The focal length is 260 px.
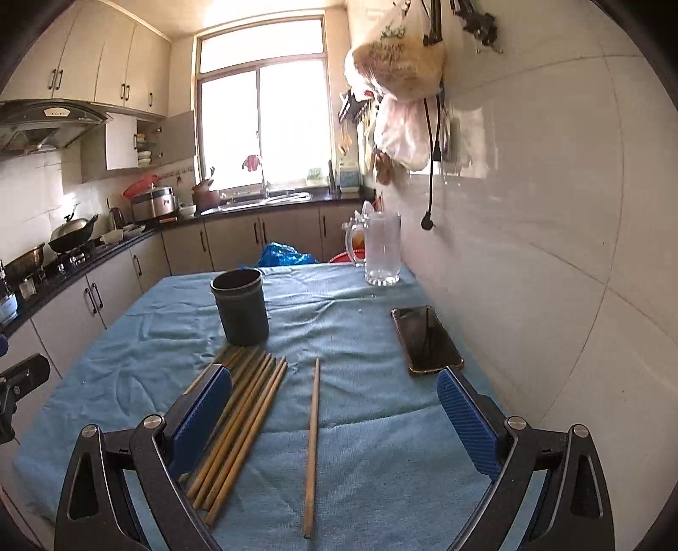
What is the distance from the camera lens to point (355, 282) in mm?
587

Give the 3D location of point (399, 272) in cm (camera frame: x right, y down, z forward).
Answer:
(14.8, -4.5, 57.8)

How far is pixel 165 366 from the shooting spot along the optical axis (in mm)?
335

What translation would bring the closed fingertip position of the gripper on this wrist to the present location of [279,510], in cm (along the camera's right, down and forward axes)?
(-4.9, 15.3, 3.5)

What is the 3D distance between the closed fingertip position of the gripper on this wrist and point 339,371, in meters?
0.218

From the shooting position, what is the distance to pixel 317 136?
72.41 inches

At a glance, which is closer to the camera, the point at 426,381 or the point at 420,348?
the point at 426,381

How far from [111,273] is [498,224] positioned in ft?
5.131

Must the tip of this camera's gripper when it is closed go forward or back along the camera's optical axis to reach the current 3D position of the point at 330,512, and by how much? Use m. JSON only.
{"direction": "forward", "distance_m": 0.034}

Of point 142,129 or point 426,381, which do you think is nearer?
point 426,381

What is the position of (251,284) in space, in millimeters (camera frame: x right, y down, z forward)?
(-117, -12, 356)

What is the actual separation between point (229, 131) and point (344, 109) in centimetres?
104.6

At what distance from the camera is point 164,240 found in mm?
1479

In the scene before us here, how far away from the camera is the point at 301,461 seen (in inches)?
8.43

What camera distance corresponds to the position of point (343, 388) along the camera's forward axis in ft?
1.006

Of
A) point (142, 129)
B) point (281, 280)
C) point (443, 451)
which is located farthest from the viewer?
point (142, 129)

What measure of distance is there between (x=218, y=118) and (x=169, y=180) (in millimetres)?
680

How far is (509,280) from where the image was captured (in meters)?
0.404

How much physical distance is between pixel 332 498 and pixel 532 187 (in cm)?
49.1

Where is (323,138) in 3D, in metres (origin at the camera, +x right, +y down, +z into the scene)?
(-0.088, -1.248, 1.849)

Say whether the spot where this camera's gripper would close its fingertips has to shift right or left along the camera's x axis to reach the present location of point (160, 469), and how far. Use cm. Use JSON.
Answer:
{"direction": "left", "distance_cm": 4.6}

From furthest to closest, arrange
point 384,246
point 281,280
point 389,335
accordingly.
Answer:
point 281,280 → point 384,246 → point 389,335

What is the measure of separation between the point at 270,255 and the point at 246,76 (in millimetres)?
1805

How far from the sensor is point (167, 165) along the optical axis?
1.701 m

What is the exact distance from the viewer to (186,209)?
157.1 cm

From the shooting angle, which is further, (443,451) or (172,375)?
(172,375)

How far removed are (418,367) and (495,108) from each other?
0.485 metres
